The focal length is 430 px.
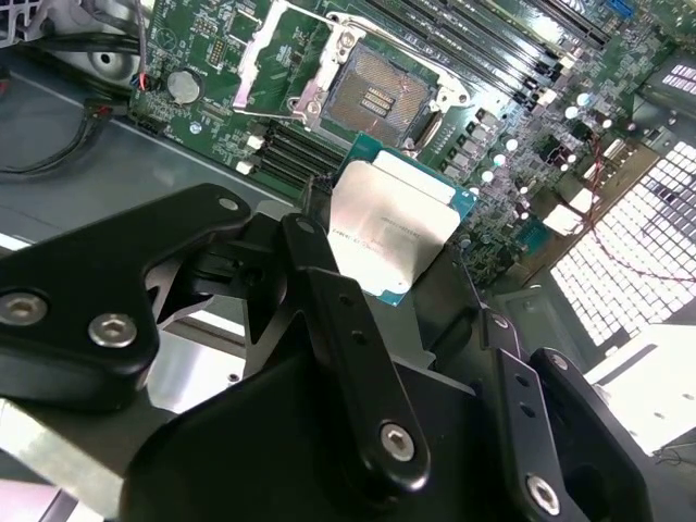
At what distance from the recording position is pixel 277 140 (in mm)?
290

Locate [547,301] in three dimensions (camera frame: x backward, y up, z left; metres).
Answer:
(-0.291, -0.029, -0.136)

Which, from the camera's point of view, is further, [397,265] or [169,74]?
[169,74]

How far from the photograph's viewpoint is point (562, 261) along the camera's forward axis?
0.301 meters

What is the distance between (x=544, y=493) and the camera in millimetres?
67

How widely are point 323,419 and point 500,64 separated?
0.261 meters

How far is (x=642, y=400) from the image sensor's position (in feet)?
1.591

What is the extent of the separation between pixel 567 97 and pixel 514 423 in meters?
0.259

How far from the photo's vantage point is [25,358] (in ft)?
0.179

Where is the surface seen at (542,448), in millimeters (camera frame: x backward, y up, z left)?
(-76, -34, -35)

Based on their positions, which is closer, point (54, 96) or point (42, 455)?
point (42, 455)

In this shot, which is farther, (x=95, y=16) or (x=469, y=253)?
(x=469, y=253)

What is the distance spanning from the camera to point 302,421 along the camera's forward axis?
6.8 cm

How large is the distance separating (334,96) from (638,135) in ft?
0.656

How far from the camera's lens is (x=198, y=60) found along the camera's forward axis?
26.6cm

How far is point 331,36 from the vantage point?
0.252m
